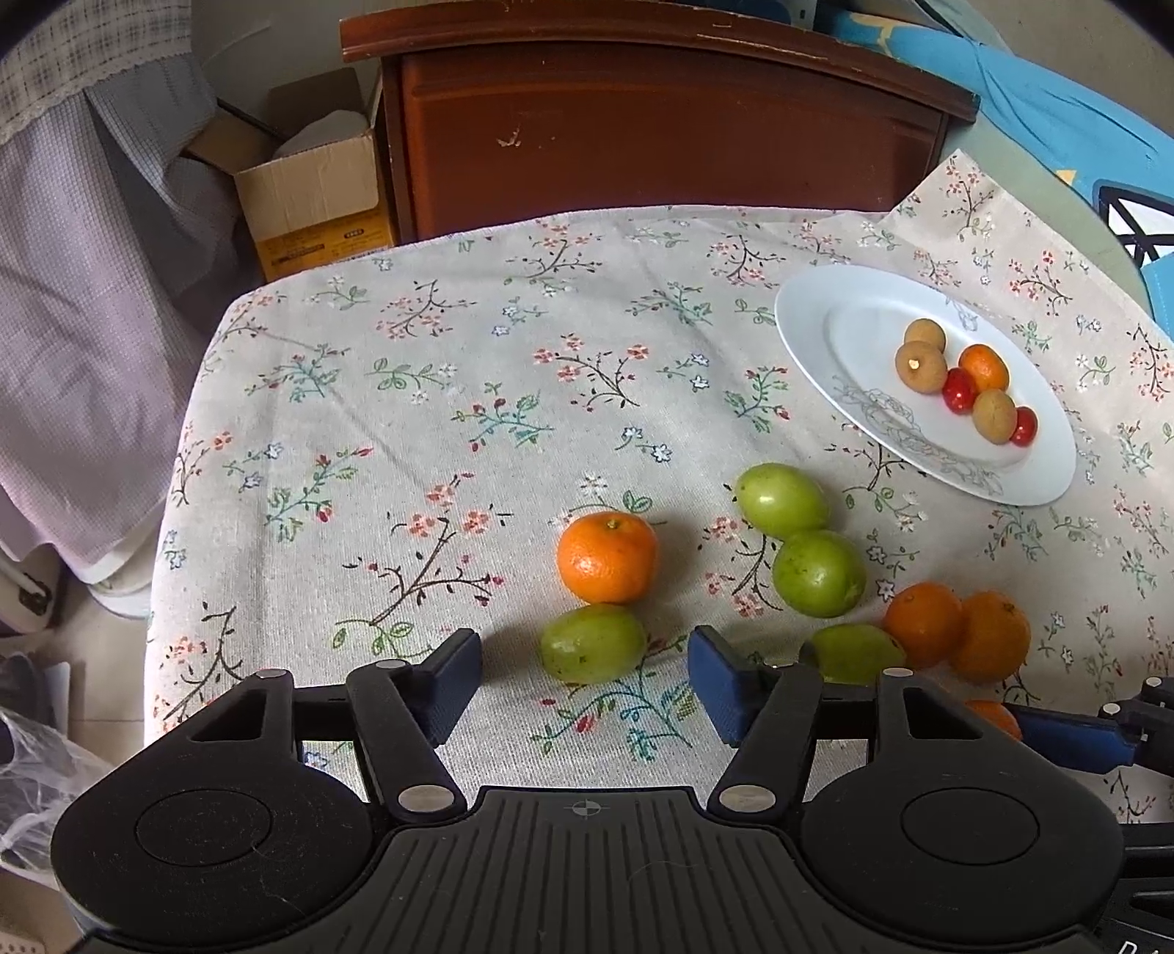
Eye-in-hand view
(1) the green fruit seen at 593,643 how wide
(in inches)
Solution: That'd be about 1.2 in.
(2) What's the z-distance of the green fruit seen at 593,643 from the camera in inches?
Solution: 6.0 in from the camera.
